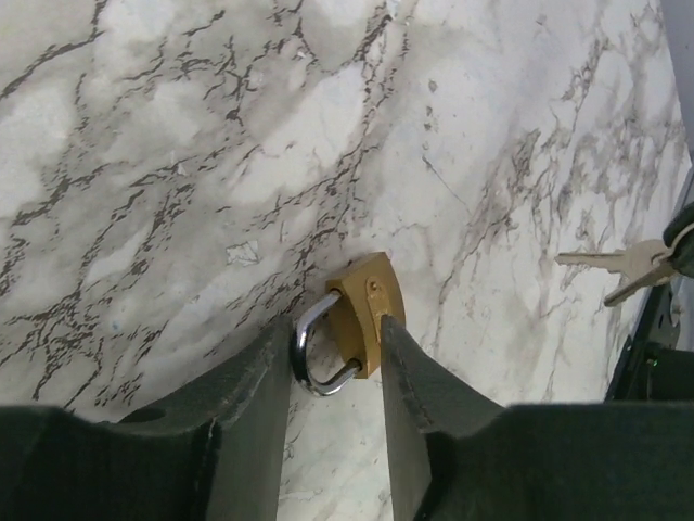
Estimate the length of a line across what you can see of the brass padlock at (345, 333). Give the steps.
Real size ≈ 5.4 cm
Edge pixels: (307, 387), (392, 268)
Size in the image = sqrt((392 - 307)^2 + (387 - 268)^2) = 146 px
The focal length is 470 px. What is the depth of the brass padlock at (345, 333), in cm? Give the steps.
Distance from the camera = focal length * real size / size in the image = 470 * 5.4 / 146 = 17.4 cm
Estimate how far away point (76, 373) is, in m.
0.12
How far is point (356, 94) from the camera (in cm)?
18.0
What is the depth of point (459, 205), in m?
0.23
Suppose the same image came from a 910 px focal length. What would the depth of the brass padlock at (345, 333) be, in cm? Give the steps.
Distance from the camera = focal length * real size / size in the image = 910 * 5.4 / 146 = 33.7 cm
